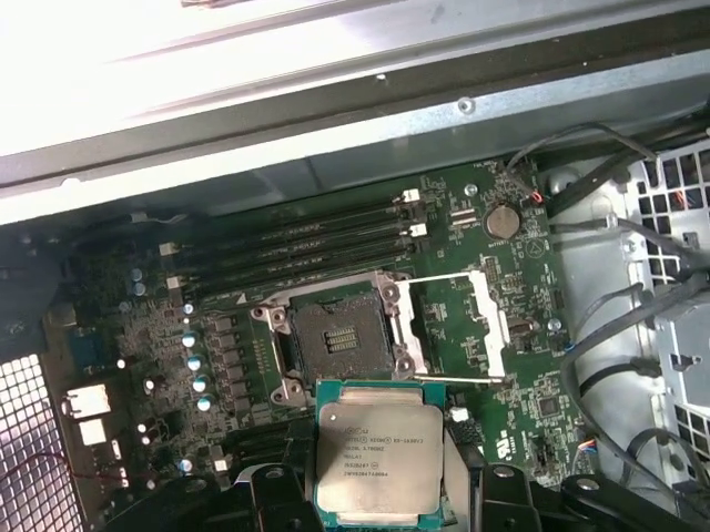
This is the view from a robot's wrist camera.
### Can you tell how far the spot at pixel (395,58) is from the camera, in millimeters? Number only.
294

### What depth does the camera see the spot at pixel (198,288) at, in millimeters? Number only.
277

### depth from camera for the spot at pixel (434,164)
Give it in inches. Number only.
10.5

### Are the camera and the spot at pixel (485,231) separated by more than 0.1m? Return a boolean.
true

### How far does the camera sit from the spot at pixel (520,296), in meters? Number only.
0.282

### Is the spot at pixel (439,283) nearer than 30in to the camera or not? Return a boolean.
true

